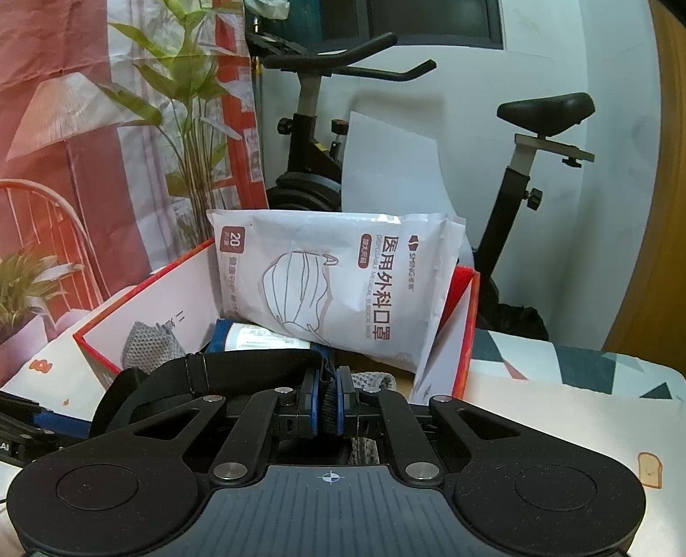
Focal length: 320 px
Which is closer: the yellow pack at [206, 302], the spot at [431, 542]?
No yellow pack visible
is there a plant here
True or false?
True
